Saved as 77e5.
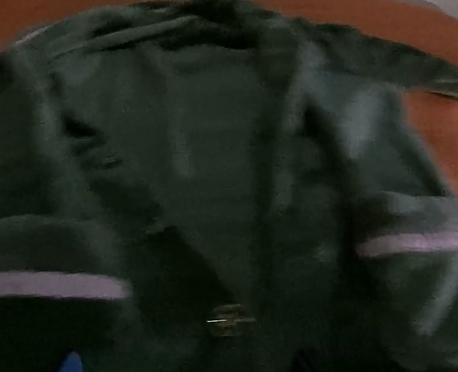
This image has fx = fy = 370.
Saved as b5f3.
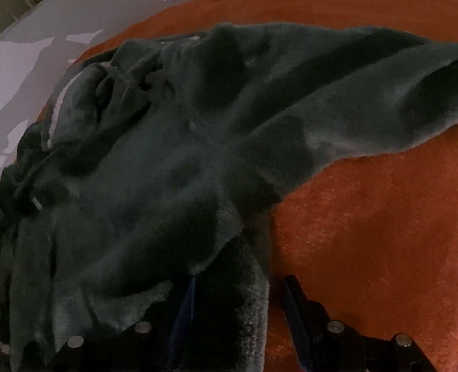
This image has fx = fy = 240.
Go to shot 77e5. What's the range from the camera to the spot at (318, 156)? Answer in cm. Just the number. 38.3
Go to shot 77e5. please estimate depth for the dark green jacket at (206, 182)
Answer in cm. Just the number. 34.5
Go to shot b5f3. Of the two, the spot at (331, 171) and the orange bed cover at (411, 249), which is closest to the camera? orange bed cover at (411, 249)
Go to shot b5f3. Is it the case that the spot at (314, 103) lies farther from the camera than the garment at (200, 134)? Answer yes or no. No
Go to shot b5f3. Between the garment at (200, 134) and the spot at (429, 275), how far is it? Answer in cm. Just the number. 17.3
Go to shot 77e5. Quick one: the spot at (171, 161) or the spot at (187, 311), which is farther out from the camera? spot at (171, 161)
